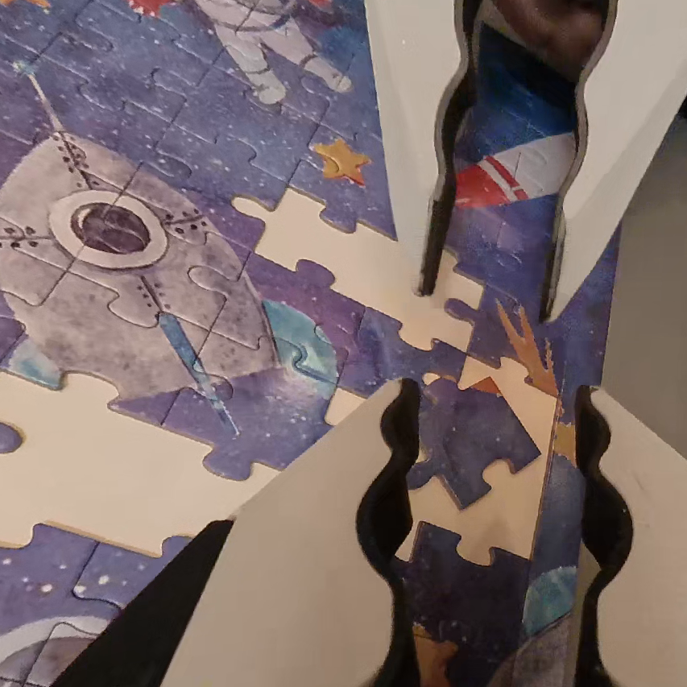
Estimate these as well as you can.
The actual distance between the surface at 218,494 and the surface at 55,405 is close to 4 centimetres.
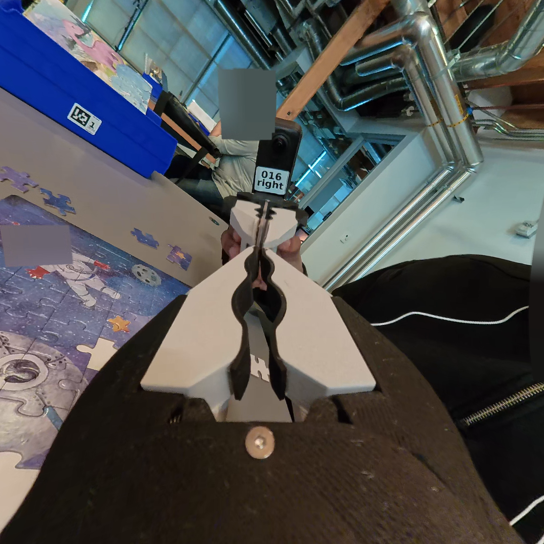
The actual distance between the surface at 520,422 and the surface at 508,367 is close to 5 centimetres.
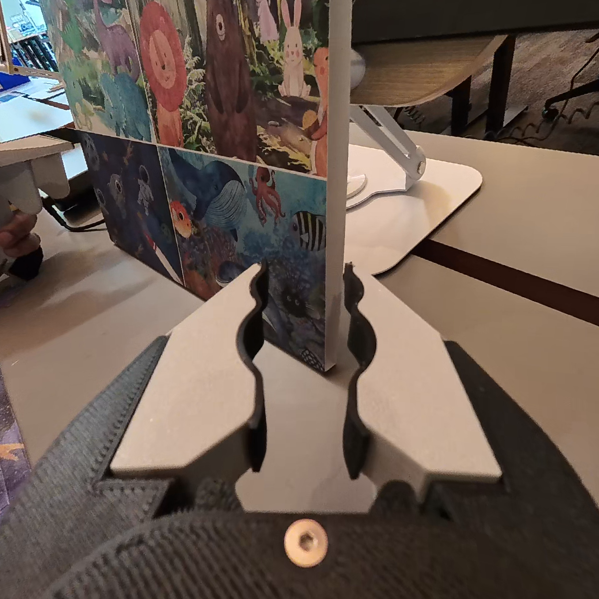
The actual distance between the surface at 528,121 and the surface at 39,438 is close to 221 centimetres.
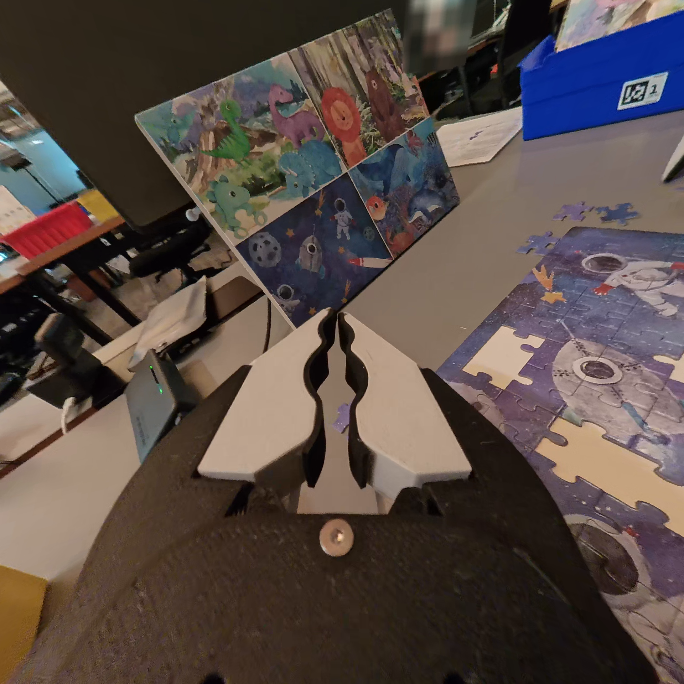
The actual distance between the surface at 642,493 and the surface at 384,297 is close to 23 centimetres.
